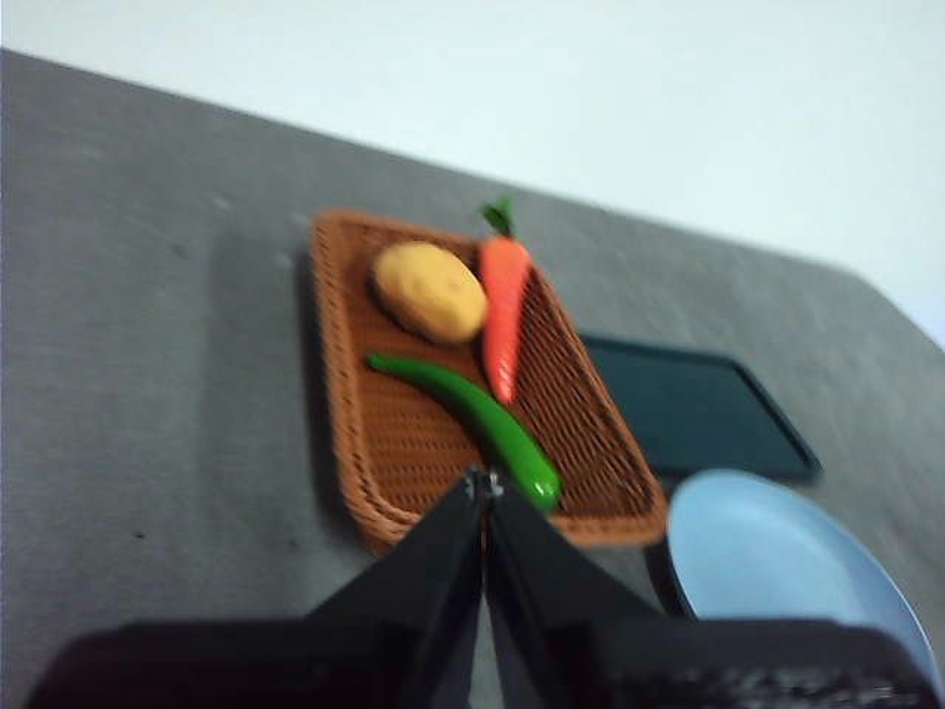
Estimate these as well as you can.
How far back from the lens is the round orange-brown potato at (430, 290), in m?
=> Roughly 0.466 m.
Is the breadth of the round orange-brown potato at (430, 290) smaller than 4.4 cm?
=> no
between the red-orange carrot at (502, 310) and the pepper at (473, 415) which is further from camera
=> The red-orange carrot is farther.
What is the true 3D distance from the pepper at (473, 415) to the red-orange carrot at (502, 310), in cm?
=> About 10.2 cm.
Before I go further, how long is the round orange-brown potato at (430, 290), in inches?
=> Probably 3.7 in.
